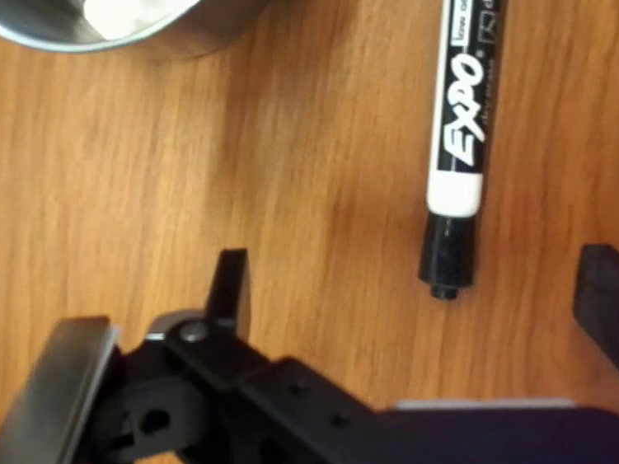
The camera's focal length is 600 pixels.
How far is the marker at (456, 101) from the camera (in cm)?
18.3
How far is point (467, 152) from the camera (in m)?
0.188
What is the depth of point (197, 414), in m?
0.114
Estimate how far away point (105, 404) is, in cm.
10.3
